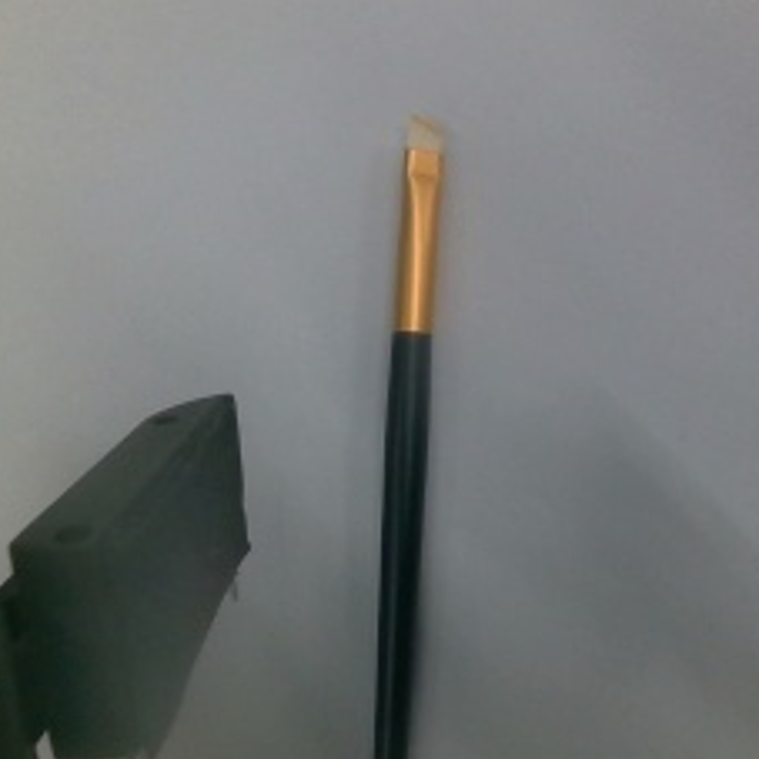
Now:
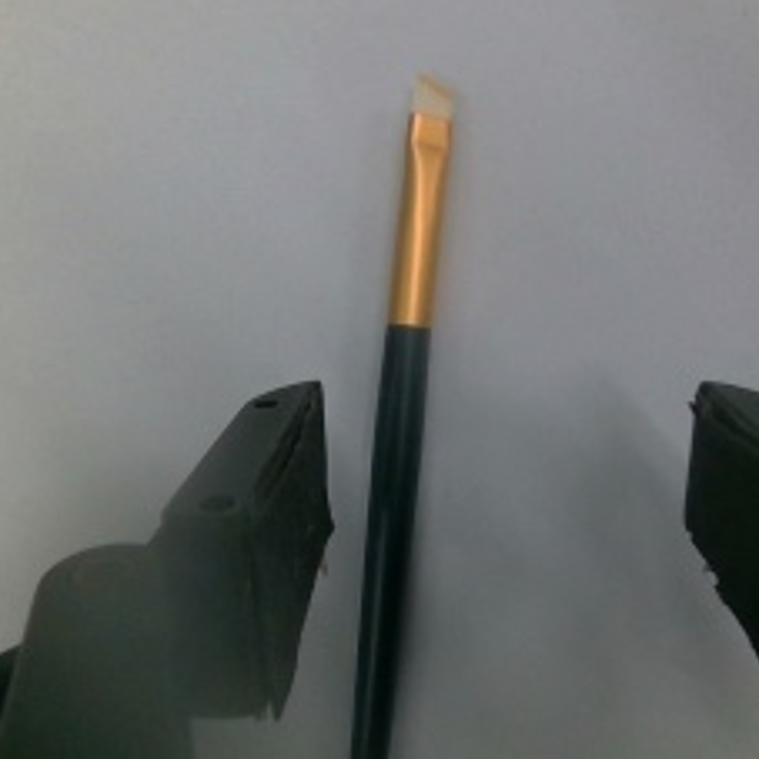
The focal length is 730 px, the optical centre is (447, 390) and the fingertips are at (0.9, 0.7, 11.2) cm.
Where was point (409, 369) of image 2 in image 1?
[414, 374]
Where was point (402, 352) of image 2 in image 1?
[407, 357]
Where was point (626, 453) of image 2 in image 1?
[643, 473]
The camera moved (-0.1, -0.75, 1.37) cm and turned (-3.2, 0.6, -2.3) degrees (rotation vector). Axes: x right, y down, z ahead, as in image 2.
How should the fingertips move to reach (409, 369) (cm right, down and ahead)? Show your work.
Same point in image 1: (414, 374)
Lens distortion: small
With the camera's turn undone = (414, 374) rotated by (3.2, -0.6, 2.3) degrees = (408, 332)
Parallax in y = 332 - 369 = -37 px
Pixels from centre = 332 - 390 = -58 px
Depth = (focal length × move down - pixels from centre × move ahead) / parallax = (730 × (-0.75) - (-58) × 1.37) / (-37) = (-547.5 - (-79.46)) / (-37) = -468.04 / (-37) = 12.6 cm
Right of the camera = (x - centre x) × depth / focal length = (409 - 447) × 12.6 / 730 = -0.7 cm
Down from the camera = (y - centre y) × depth / focal length = (369 - 390) × 12.6 / 730 = -0.4 cm
From the fingertips = (right, down, depth) - fingertips = (-0.7, -0.4, 12.6) - (0.9, 0.7, 11.2) = (-1.6, -1.1, 1.4) cm
Between the fingers? no
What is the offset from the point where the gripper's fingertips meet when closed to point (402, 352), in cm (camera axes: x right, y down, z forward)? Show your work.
Same point in image 1: (407, 357)
Lens distortion: small
With the camera's turn undone = (407, 357) rotated by (3.2, -0.6, 2.3) degrees = (401, 314)
Parallax in y = 314 - 352 = -38 px
Pixels from centre = 314 - 390 = -76 px
Depth = (focal length × move down - pixels from centre × move ahead) / parallax = (730 × (-0.75) - (-76) × 1.37) / (-38) = (-547.5 - (-104.12)) / (-38) = -443.38 / (-38) = 11.7 cm
Right of the camera = (x - centre x) × depth / focal length = (402 - 447) × 11.7 / 730 = -0.7 cm
Down from the camera = (y - centre y) × depth / focal length = (352 - 390) × 11.7 / 730 = -0.6 cm
From the fingertips = (right, down, depth) - fingertips = (-0.7, -0.6, 11.7) - (0.9, 0.7, 11.2) = (-1.6, -1.3, 0.5) cm
Between the fingers? maybe
